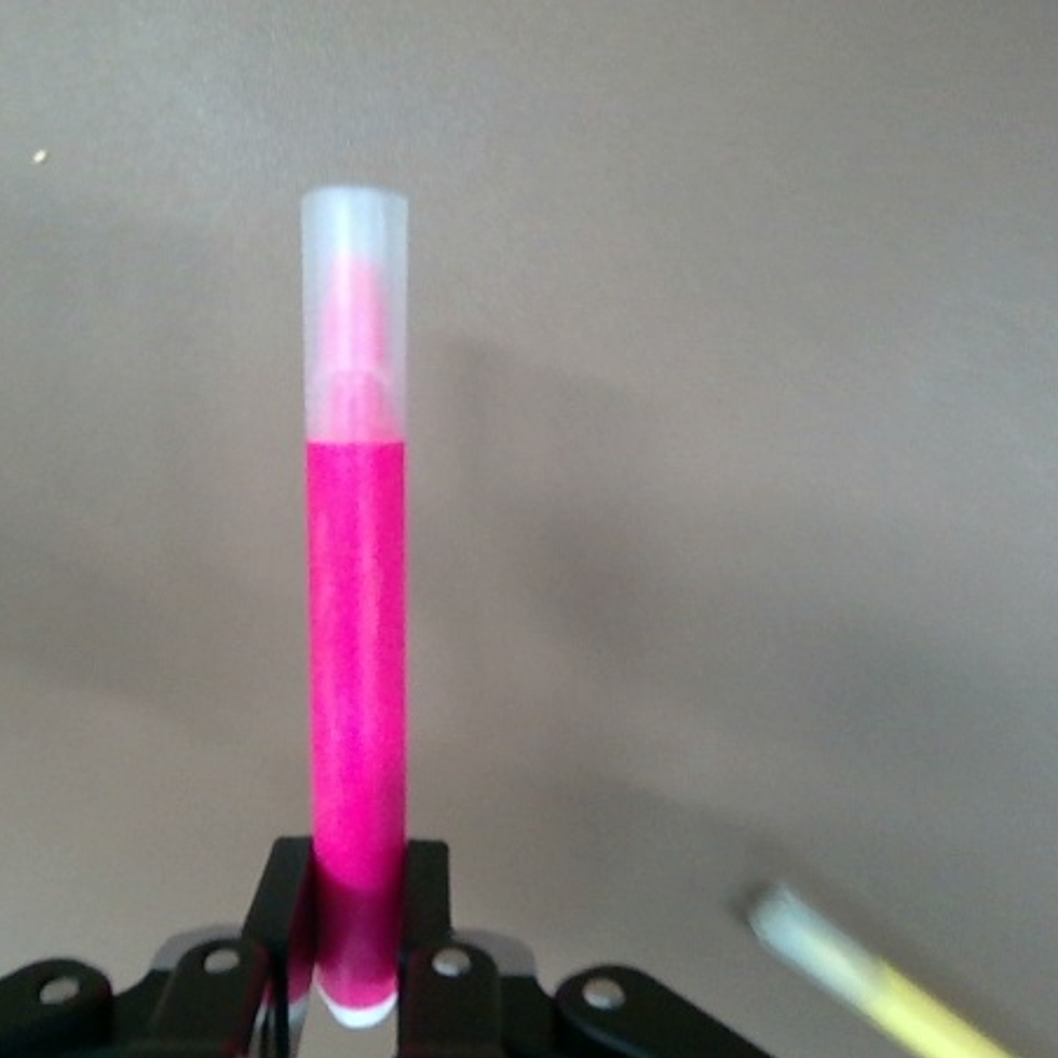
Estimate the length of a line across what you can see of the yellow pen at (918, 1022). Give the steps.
True span ≈ 1.8 cm
Edge pixels: (901, 1046), (937, 997)
Apparent span = √((937 - 901)² + (1046 - 997)²) = 61 px
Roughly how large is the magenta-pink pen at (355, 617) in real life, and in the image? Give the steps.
True span ≈ 12.8 cm
Edge pixels: (355, 188), (355, 1026)
Apparent span = 1026 - 188 = 838 px
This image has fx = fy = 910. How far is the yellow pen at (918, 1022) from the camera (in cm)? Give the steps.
Depth = focal length · true span / apparent span = 910 · 1.8 / 61 = 26.9 cm
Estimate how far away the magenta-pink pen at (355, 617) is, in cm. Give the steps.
Depth = focal length · true span / apparent span = 910 · 12.8 / 838 = 13.9 cm
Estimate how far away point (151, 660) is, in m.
0.262
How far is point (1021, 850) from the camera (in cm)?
25.2
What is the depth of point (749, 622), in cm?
24.4
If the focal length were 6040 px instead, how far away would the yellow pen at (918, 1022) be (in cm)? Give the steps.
Depth = focal length · true span / apparent span = 6040 · 1.8 / 61 = 178.2 cm
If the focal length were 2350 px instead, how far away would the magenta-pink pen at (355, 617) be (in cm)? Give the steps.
Depth = focal length · true span / apparent span = 2350 · 12.8 / 838 = 35.9 cm
